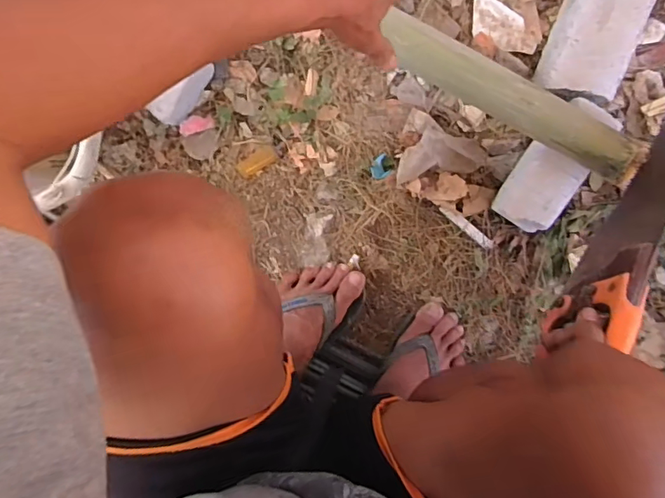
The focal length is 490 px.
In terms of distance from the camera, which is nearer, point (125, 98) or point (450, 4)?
point (125, 98)

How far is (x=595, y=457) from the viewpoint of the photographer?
28.1 cm

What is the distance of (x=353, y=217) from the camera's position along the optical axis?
731 millimetres

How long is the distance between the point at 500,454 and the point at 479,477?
25 mm

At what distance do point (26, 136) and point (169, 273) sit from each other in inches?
3.33

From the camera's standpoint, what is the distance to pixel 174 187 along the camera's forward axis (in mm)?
272

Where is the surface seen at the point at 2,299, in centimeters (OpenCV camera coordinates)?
(-11.0, 1.7, 17.7)

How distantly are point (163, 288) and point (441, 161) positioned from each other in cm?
51.7

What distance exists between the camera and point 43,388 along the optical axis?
17.3 centimetres

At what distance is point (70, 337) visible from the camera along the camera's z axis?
199mm

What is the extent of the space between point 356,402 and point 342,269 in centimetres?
20.5

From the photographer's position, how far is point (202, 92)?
749 millimetres

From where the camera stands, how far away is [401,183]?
28.00 inches

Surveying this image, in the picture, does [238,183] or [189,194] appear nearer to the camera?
[189,194]

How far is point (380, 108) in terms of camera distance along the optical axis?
0.722 meters

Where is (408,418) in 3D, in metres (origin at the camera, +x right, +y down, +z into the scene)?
(0.064, 0.141, 0.410)

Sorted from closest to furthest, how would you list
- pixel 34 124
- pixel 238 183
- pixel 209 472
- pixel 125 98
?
pixel 34 124
pixel 125 98
pixel 209 472
pixel 238 183

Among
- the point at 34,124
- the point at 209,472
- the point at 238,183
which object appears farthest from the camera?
the point at 238,183

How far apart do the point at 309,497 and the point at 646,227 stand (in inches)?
16.27

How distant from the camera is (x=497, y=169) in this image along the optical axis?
0.709 m

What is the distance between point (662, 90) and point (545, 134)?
25.2 centimetres

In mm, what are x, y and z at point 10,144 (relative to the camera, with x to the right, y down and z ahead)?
(-133, -44, 218)

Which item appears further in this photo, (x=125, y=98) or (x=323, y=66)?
(x=323, y=66)
